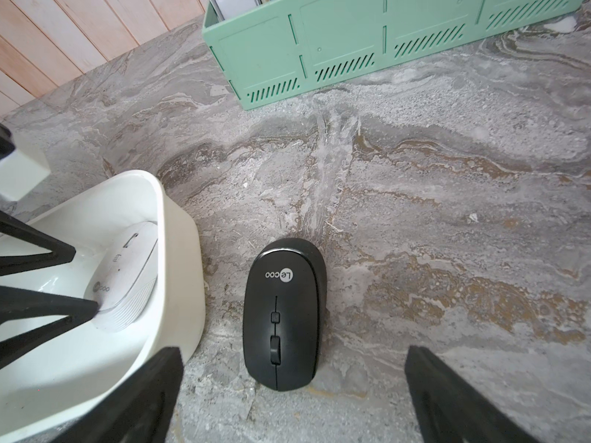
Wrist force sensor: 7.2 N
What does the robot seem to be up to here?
It seems to be sorting computer mice, with one already in a white bin and another out on the table.
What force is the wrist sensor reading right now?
The wrist force sensor reads 7.2 N.
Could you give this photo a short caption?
Robot gripper above a marbled tabletop
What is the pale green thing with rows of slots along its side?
It's a plastic storage basket or crate.
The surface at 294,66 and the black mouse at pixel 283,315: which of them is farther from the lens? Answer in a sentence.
Of the surface at 294,66 and the black mouse at pixel 283,315, the one farther from the camera is the surface at 294,66.
